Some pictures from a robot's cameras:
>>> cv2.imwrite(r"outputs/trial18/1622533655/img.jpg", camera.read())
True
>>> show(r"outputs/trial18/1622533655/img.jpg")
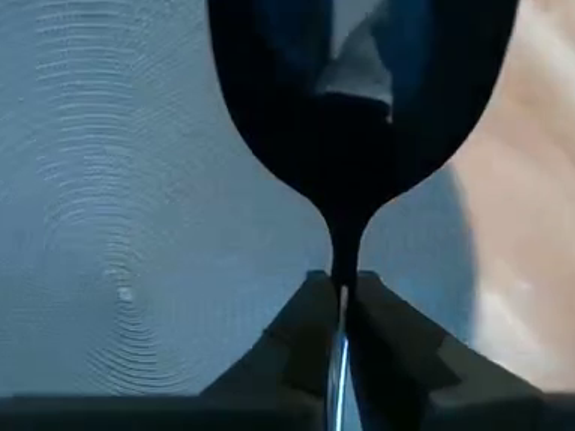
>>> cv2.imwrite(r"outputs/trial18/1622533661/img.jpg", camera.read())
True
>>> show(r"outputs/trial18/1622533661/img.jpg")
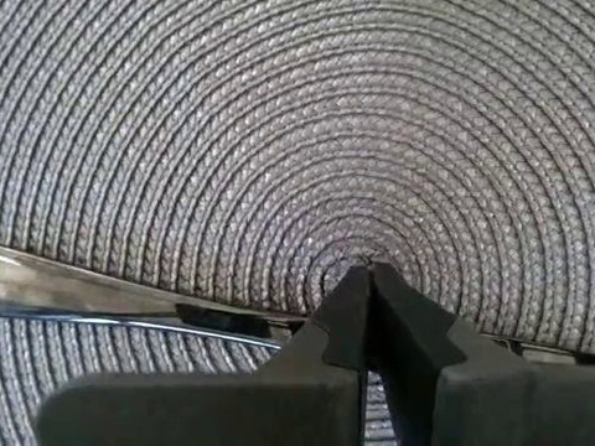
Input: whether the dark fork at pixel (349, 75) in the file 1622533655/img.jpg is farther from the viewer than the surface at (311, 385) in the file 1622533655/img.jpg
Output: yes
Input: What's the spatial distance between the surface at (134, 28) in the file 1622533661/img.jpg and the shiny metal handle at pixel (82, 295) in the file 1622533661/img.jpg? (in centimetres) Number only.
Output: 7.7
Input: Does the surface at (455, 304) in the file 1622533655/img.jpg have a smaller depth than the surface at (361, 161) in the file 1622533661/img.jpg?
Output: no
